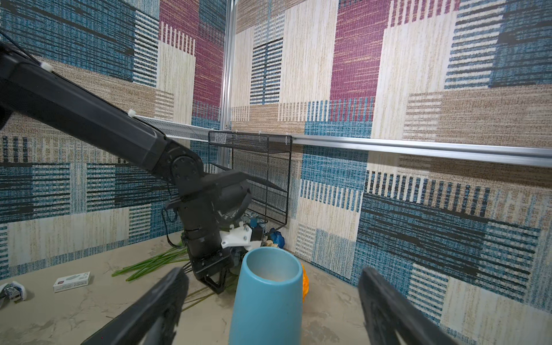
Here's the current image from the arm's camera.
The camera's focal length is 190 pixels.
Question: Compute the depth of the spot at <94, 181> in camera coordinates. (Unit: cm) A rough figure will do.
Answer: The camera is 61 cm from the spot at <94, 181>.

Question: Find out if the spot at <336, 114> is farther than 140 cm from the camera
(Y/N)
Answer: N

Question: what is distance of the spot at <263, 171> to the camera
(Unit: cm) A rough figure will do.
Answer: About 79 cm.

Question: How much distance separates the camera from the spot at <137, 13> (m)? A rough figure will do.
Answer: Around 0.63 m.

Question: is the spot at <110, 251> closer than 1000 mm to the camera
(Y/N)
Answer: Y

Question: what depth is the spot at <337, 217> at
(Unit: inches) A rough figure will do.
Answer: Roughly 24 in.

